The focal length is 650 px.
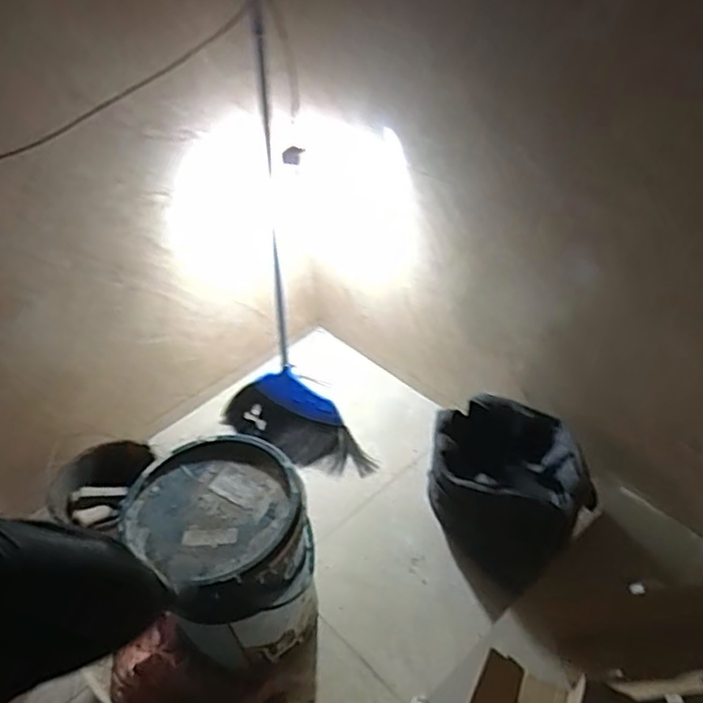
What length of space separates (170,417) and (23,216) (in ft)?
2.01

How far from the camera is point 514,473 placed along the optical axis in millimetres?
1310

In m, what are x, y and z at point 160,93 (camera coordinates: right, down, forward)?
(-0.374, -0.504, 1.296)

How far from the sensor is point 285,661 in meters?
1.21

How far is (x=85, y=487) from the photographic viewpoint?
55.46 inches

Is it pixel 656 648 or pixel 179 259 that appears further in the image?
pixel 179 259

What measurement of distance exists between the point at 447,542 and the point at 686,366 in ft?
1.94

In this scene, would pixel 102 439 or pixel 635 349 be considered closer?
pixel 635 349

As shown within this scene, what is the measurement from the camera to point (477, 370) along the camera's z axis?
1.52 m

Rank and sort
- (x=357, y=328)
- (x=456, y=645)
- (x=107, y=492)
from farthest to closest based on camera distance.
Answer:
(x=357, y=328), (x=107, y=492), (x=456, y=645)

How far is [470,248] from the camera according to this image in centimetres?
133.2

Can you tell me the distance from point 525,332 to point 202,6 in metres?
0.92

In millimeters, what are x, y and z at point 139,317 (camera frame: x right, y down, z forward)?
(-497, -79, 1533)

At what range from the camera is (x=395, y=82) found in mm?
1204

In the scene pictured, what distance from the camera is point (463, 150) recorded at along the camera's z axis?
1156mm

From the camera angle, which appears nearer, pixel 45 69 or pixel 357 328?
pixel 45 69

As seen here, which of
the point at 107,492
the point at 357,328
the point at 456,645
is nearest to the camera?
the point at 456,645

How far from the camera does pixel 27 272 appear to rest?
1335 mm

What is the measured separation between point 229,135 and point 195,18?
0.719 feet

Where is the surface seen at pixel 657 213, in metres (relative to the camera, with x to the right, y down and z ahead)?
(0.496, -0.222, 1.054)

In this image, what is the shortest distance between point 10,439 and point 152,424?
1.093 feet

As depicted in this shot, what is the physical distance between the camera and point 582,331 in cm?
132.3

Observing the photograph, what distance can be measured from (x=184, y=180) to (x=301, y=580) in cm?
87.5
